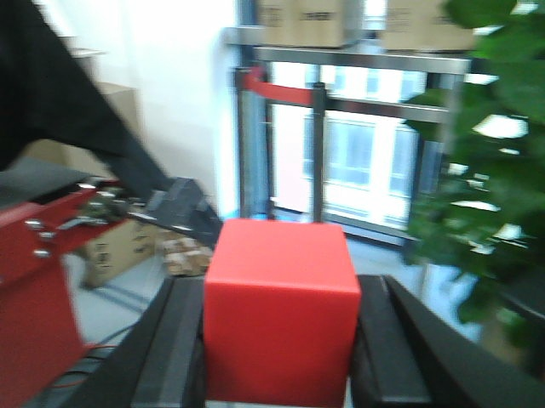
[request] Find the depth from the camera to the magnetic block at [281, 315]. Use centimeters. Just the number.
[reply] 9
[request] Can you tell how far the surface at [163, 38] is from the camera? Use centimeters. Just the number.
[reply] 182
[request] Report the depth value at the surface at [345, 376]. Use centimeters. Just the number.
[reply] 9
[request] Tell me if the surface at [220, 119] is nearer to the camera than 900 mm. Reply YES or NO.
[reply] NO.
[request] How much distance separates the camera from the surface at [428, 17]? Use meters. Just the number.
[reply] 1.13
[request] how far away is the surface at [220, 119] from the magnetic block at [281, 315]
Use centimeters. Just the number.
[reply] 193
